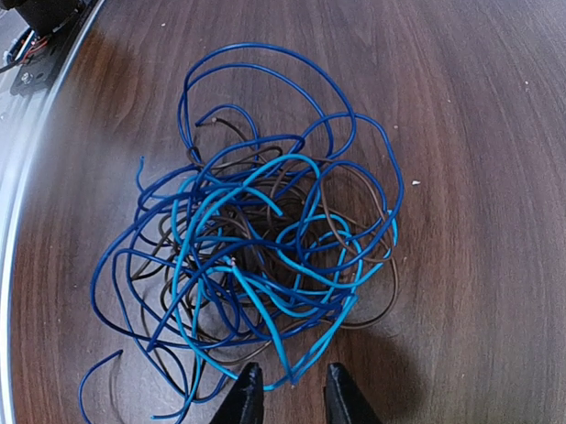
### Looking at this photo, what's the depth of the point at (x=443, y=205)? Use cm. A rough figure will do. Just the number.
16

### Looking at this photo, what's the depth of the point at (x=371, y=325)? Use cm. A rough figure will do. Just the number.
15

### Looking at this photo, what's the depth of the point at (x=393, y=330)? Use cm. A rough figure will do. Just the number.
15

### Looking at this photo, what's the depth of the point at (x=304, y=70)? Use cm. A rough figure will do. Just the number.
20

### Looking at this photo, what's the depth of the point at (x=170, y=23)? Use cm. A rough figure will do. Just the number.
23

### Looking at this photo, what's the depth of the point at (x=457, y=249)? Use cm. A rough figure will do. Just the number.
16

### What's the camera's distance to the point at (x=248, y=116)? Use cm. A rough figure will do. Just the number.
19

